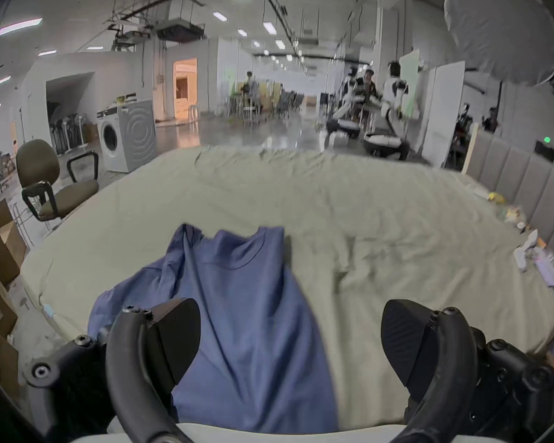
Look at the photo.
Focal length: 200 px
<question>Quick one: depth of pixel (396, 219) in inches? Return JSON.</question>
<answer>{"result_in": 20.4}</answer>
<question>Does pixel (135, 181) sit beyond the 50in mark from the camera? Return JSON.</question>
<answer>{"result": false}</answer>
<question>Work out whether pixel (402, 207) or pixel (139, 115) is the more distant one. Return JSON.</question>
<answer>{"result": "pixel (139, 115)"}</answer>
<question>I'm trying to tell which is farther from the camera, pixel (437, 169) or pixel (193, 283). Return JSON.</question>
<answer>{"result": "pixel (437, 169)"}</answer>
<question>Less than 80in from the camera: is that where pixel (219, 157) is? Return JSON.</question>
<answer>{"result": true}</answer>
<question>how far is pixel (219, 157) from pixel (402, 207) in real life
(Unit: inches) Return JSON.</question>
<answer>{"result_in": 32.4}</answer>
